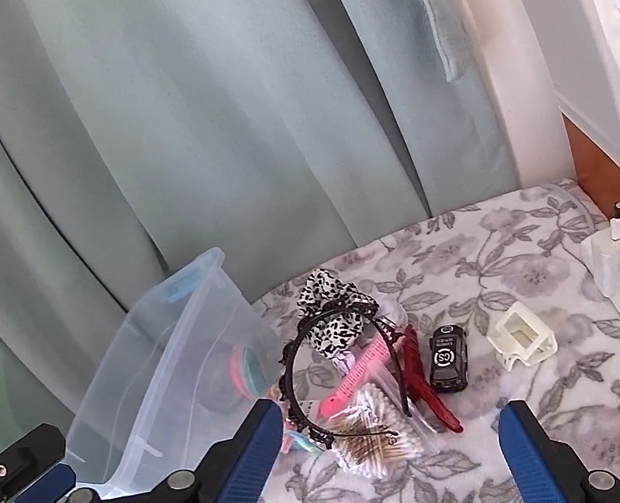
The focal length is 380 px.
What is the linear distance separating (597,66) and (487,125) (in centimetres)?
19.1

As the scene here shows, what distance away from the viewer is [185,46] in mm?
367

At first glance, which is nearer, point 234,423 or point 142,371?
point 234,423

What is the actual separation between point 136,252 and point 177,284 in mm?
110

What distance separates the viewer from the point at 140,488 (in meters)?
0.207

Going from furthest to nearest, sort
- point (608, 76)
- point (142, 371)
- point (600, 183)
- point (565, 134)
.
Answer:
point (142, 371) → point (565, 134) → point (600, 183) → point (608, 76)

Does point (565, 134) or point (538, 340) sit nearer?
point (538, 340)

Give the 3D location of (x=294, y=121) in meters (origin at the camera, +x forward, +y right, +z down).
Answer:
(0.396, -0.021, -0.143)

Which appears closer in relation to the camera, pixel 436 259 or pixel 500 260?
pixel 500 260

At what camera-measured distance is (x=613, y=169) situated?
24.5 cm

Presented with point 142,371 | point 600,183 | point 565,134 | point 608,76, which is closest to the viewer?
point 608,76

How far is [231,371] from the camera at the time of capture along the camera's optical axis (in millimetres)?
360

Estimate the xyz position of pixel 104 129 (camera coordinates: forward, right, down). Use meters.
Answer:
(0.397, -0.259, -0.155)

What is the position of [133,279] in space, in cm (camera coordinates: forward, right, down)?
(51.5, -26.5, 3.3)

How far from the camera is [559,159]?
39.1cm

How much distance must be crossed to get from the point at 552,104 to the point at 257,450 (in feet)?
1.512

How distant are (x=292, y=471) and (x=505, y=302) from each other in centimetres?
25.8

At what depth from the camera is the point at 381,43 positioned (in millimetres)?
330

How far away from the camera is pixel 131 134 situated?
40.7cm

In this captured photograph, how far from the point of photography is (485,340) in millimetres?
293

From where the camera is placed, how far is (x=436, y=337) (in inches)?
12.14

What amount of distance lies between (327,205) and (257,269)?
14.2 centimetres

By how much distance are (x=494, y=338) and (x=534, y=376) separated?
0.046m
